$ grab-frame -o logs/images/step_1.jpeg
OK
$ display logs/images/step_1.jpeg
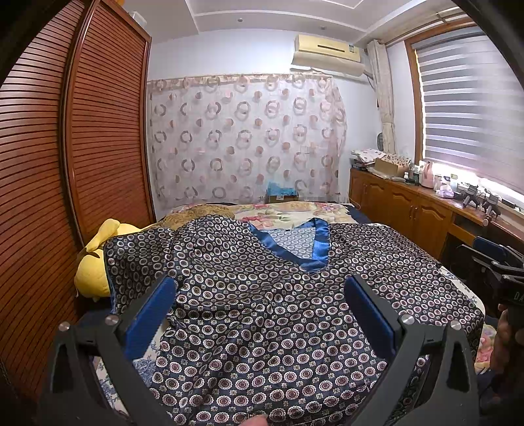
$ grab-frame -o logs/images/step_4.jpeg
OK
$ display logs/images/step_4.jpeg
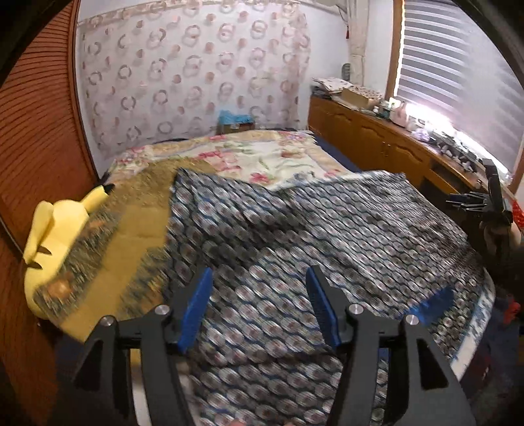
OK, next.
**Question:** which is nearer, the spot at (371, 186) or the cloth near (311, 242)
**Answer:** The cloth near (311, 242)

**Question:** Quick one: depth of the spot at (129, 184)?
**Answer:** 24.7 centimetres

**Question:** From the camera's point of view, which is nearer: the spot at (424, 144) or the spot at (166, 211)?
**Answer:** The spot at (166, 211)

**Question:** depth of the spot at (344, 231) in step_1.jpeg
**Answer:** 51.0 centimetres

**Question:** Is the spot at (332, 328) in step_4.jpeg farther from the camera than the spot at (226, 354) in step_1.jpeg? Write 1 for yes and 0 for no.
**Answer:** 0

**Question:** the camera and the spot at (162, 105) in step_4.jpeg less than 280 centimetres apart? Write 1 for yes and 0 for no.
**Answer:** 1

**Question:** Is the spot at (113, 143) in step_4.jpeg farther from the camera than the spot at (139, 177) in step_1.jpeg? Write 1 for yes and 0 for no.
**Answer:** 1

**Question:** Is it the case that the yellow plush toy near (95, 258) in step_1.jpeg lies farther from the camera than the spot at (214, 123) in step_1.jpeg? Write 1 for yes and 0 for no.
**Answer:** 0

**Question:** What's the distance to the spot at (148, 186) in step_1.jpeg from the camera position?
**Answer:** 123.0 centimetres

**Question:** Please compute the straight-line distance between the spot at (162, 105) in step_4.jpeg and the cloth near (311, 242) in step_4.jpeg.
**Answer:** 186.8 centimetres

